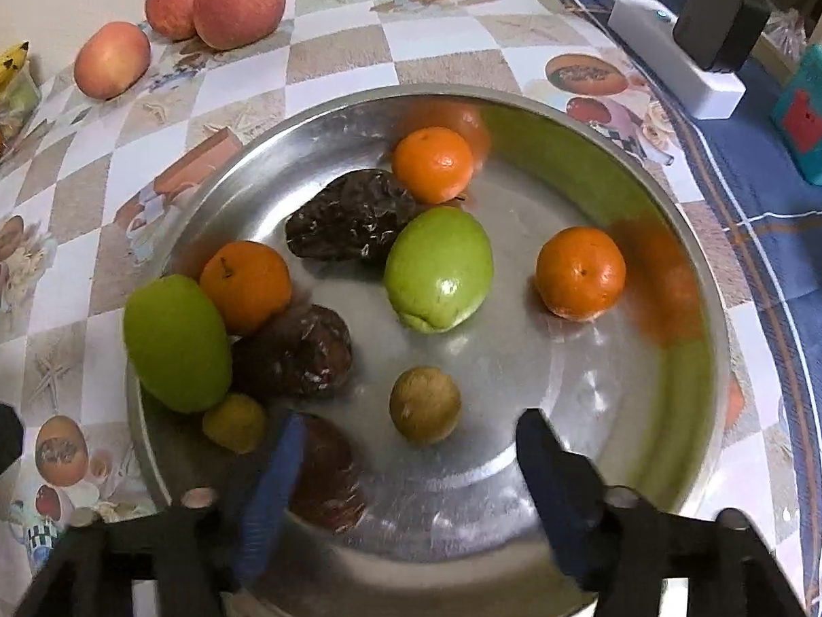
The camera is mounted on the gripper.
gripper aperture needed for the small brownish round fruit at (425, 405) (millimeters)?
25 millimeters
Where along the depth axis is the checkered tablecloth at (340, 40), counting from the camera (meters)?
0.238 meters
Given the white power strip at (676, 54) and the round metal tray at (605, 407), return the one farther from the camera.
The white power strip
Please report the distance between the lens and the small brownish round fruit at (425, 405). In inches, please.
5.3 inches
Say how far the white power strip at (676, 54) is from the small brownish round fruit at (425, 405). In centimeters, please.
27.1 centimeters
